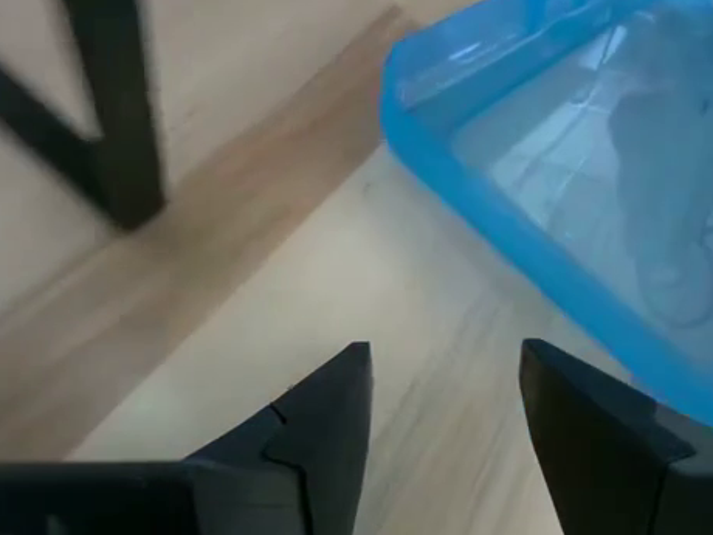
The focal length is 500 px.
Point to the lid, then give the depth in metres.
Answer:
(640, 225), 0.154 metres

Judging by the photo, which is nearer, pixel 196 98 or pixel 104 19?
pixel 104 19

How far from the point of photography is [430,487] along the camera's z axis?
105 mm

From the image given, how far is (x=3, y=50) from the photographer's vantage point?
0.120 metres

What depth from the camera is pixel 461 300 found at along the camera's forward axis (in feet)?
0.411

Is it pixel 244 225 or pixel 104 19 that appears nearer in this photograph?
pixel 104 19

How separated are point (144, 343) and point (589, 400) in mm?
83

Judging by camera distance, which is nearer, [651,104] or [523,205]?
[523,205]

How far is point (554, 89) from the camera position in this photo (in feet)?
0.553

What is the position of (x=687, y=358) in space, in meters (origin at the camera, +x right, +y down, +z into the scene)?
(0.094, 0.026, 0.134)

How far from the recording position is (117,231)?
110 mm

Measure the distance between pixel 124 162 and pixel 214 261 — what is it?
0.092 ft

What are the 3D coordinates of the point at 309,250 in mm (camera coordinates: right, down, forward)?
(-11, -4, 120)

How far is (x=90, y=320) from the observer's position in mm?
102

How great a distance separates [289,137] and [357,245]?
0.034 metres

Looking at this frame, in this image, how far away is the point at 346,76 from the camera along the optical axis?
14.5 cm

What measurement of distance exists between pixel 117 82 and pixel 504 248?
0.097 meters

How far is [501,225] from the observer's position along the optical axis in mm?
133
